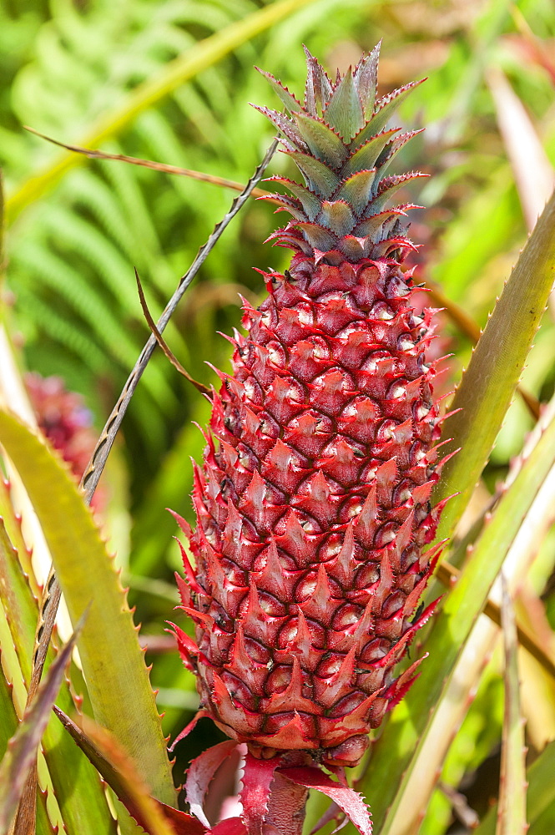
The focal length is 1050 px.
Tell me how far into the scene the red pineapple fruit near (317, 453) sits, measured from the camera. 35.8cm.
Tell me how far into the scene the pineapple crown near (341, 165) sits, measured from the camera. 37.9cm.
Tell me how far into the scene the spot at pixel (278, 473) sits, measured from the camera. 35.8cm.
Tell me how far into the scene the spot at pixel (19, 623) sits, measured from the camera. 37.9cm.
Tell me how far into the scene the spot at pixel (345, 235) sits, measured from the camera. 37.2cm.
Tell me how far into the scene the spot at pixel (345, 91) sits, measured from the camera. 37.5cm.
